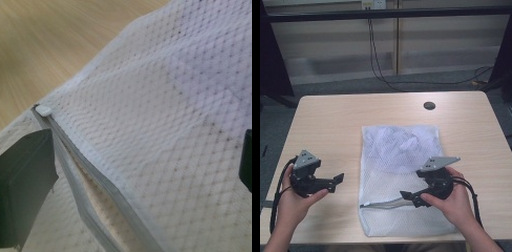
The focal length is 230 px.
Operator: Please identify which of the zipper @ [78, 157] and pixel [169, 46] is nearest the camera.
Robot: The zipper @ [78, 157].
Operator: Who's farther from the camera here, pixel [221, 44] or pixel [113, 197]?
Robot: Pixel [221, 44].
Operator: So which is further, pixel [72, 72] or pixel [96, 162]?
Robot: Pixel [72, 72].
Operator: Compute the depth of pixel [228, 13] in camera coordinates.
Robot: 20.3 centimetres.
